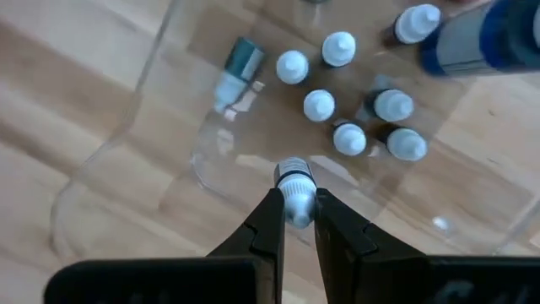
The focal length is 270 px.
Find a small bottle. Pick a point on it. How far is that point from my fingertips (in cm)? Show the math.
Where the fingertips would meet: pixel (300, 199), depth ~ 10.9 cm
Small bottle: pixel (293, 63), depth ~ 14.3 cm
Forward = object depth - fingertip depth = 14.3 - 10.9 = 3.4 cm
Right of the fingertips ~ 0.0 cm
Down from the fingertips ~ -6.5 cm
Total distance = sqrt(forward**2 + right**2 + down**2) = sqrt(3.4**2 + 0.0**2 + (-6.5)**2) = 7.3 cm
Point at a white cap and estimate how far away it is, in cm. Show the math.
Position in the image: (319, 102)
Edges: (319, 89), (319, 121)
Apparent size = 121 - 89 = 32 px
Physical size ~ 1.7 cm
Depth = focal length * physical size / apparent size = 270 * 1.7 / 32 = 14.3 cm
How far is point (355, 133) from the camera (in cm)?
15.5
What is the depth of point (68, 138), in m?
0.212
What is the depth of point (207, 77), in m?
0.194
